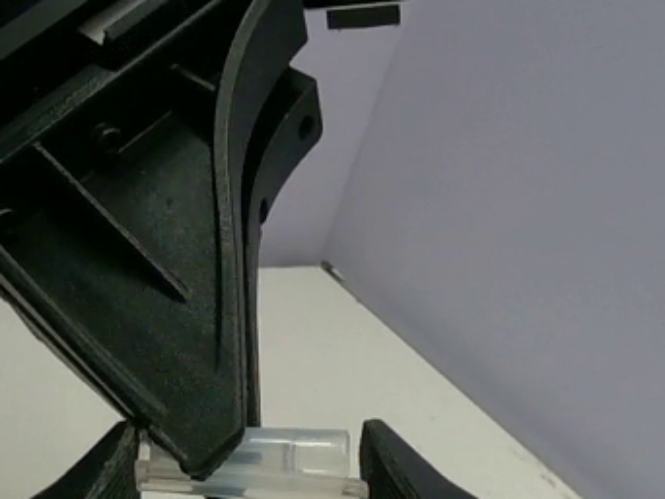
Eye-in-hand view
Of point (x=86, y=107) and point (x=664, y=183), the lower depth value goes to point (x=86, y=107).
Measured from the camera, point (x=244, y=43) is 6.8in away.
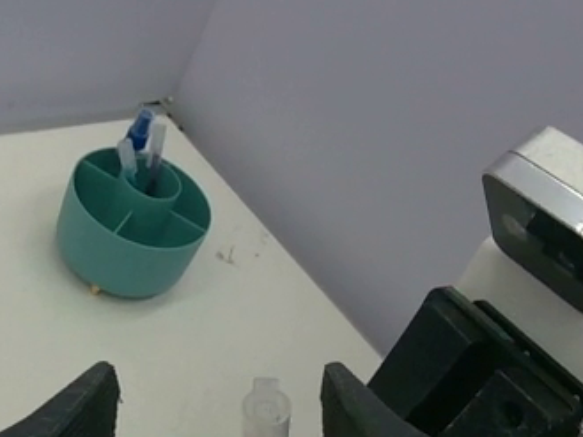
Of point (x=277, y=243) and point (x=156, y=200), the lower depth value goes to point (x=156, y=200).
Measured from the camera, point (x=417, y=183) is 33.0in away.
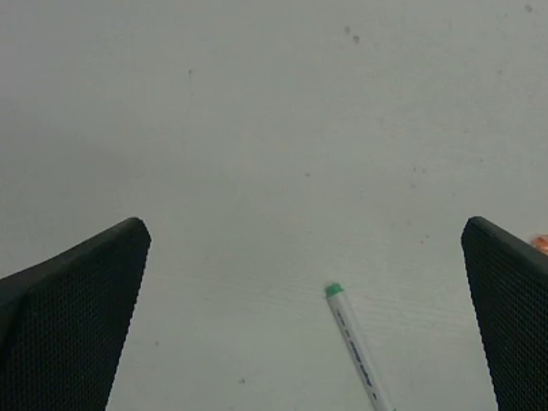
Of point (x=413, y=139) and point (x=198, y=408), the lower depth value goes to point (x=198, y=408).
Measured from the camera, point (x=497, y=329) is 4.7in away.
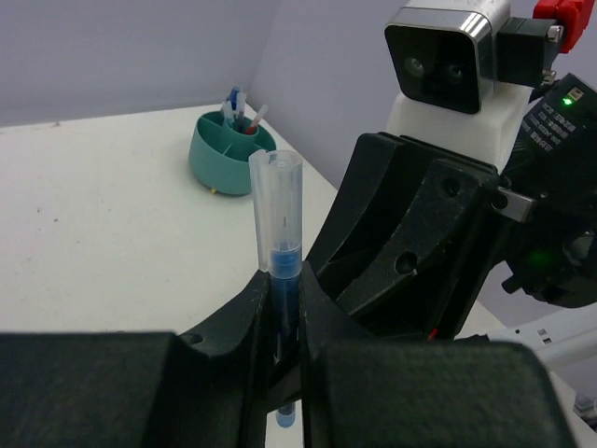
Of point (x=416, y=214) and point (x=215, y=382), the lower depth value goes to point (x=215, y=382).
Measured from the camera, point (x=520, y=175) is 7.6in away.
